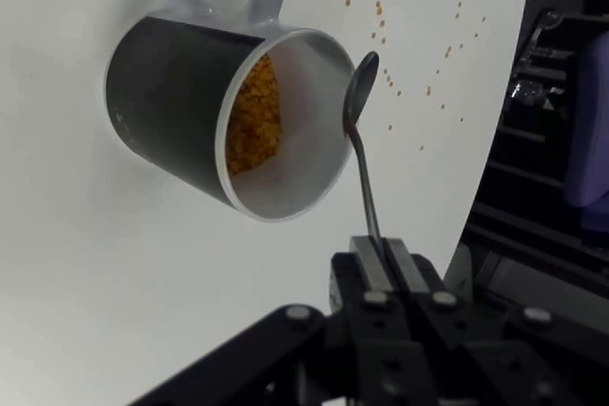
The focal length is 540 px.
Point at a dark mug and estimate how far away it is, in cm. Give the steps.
Position in the image: (188, 53)
Endpoints: (191, 184), (281, 5)
Size in pixels = √((281 − 191)² + (184 − 5)²) = 200 px
Real size ≈ 8.8 cm
Depth = focal length × real size / size in pixels = 540 × 8.8 / 200 = 23.8 cm
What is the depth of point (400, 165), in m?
0.504
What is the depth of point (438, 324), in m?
0.117
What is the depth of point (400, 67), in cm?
45.2
